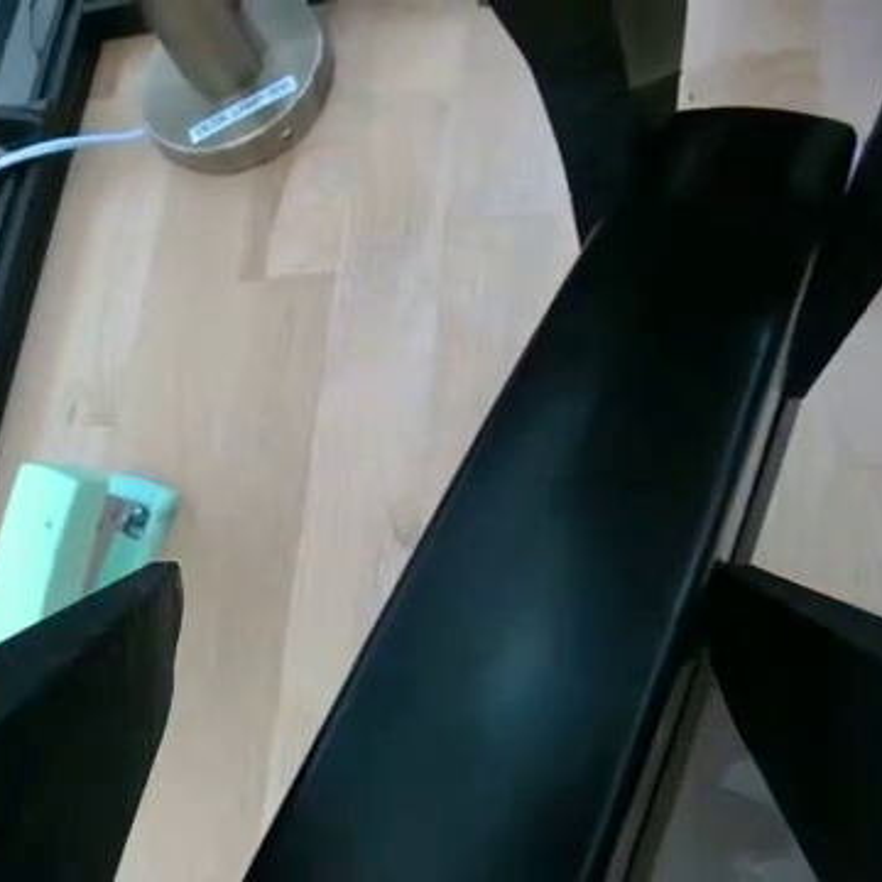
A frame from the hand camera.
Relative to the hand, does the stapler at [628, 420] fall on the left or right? right
